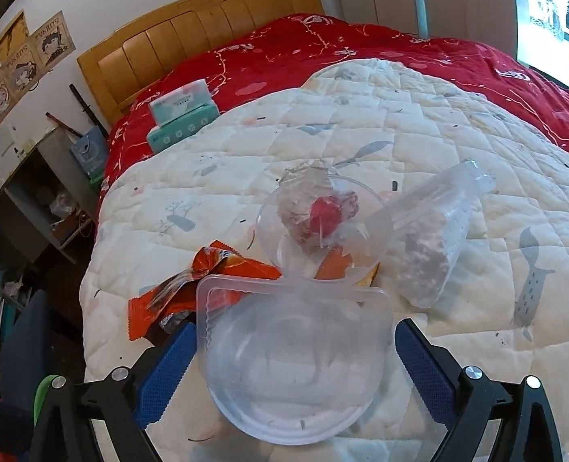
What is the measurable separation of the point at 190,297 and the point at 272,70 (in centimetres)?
81.7

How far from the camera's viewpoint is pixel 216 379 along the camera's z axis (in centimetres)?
10.9

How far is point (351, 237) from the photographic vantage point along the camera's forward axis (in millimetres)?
153

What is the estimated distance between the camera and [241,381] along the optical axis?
113mm

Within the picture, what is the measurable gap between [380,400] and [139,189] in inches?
14.83

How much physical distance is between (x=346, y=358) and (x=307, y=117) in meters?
0.334

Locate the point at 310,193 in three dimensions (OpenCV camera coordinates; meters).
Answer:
(0.017, -0.024, 0.158)

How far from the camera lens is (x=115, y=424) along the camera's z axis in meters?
0.038

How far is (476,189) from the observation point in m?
0.110

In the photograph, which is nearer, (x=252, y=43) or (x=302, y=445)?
(x=302, y=445)

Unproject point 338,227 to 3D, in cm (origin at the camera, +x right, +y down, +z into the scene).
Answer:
(3.4, -0.2, 15.5)

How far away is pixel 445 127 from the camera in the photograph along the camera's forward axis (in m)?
0.273

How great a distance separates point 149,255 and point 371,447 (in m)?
0.229

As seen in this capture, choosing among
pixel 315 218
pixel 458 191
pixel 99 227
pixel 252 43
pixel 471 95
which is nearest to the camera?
pixel 458 191

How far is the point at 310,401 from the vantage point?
0.108m

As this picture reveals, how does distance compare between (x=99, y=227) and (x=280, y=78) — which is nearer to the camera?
(x=99, y=227)

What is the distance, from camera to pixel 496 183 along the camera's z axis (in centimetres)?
18.4
